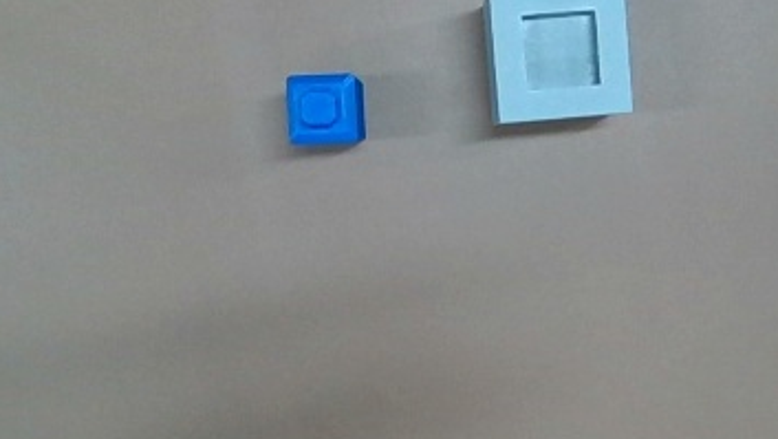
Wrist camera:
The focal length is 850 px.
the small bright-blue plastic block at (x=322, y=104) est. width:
4.9 cm
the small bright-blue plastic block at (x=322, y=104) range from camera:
56.3 cm
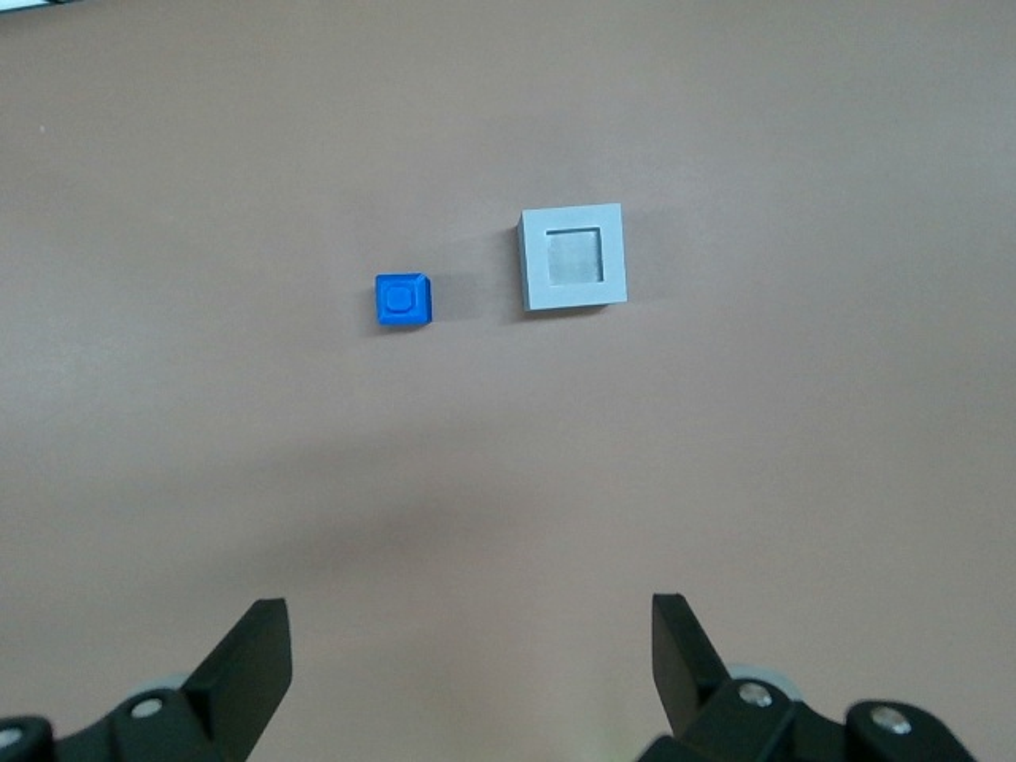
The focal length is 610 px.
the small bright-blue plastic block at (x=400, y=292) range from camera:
55.9 cm
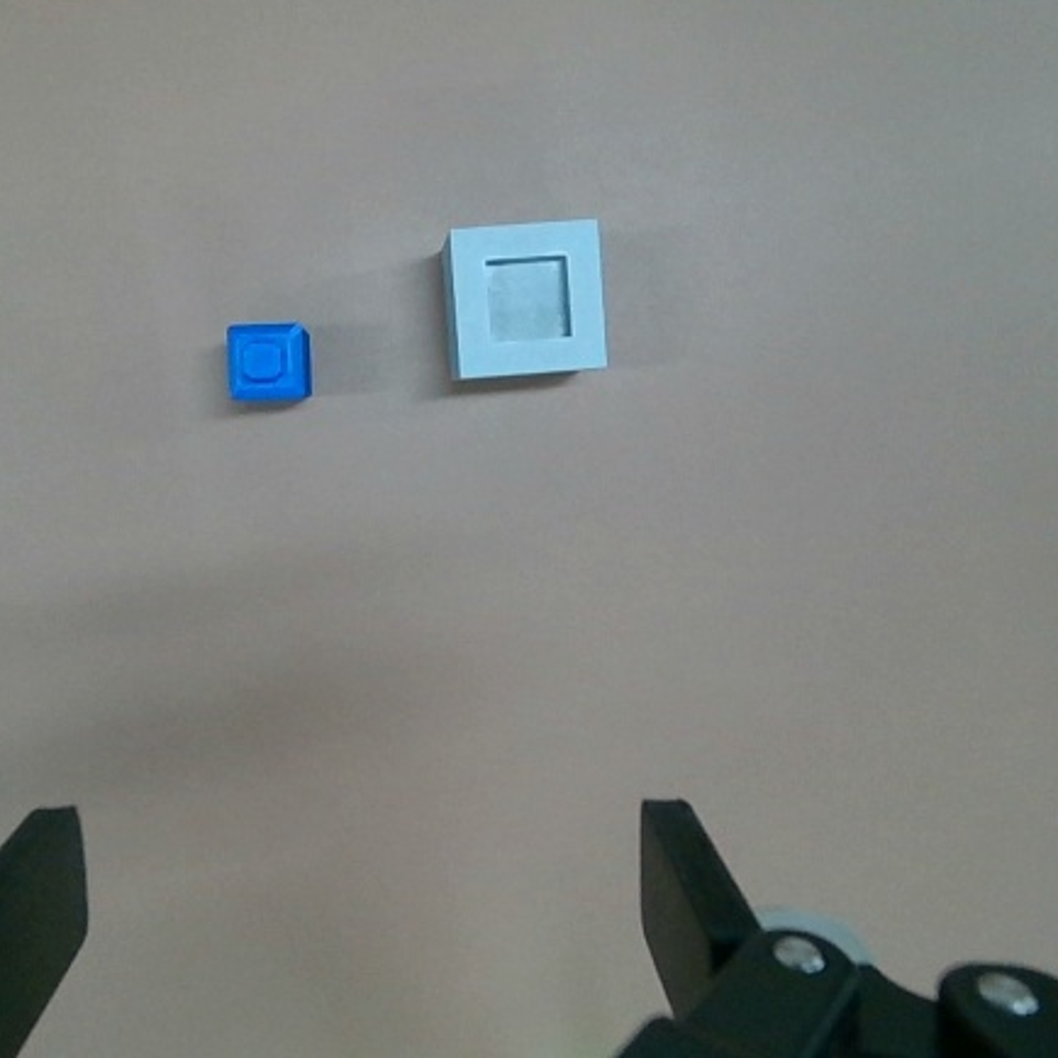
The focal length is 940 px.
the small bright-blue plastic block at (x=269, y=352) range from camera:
57.0 cm
